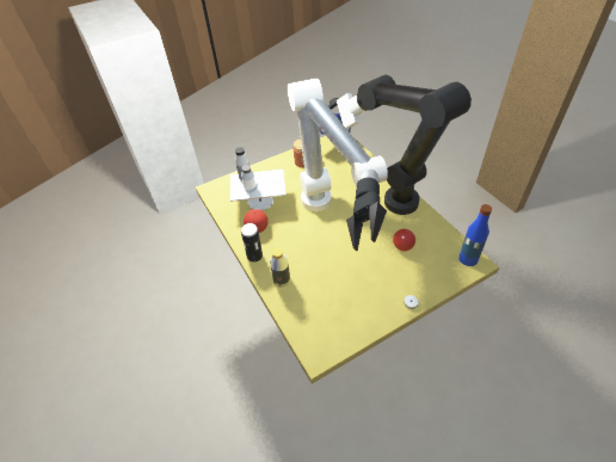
Please report the distance between the lens and the can at pixel (252, 242). Reply in plain English.
In camera coordinates, the can at pixel (252, 242) has a depth of 1.35 meters.
Please report the distance between the lens and the point at (576, 456). Reply in plain English.
In camera coordinates, the point at (576, 456) has a depth of 1.85 meters.
Please report the distance between the lens and the bottle at pixel (475, 238). Reply in plain English.
In camera coordinates, the bottle at pixel (475, 238) has a depth of 1.27 meters.
Please report the distance between the lens and the point at (406, 159). Reply in plain English.
In camera coordinates, the point at (406, 159) has a depth of 1.36 meters.
Please report the distance between the lens and the point at (337, 161). Reply in plain English.
In camera coordinates, the point at (337, 161) has a depth of 1.73 meters.
Please report the distance between the lens and the point at (581, 340). Reply in plain English.
In camera coordinates, the point at (581, 340) has a depth of 2.18 meters.
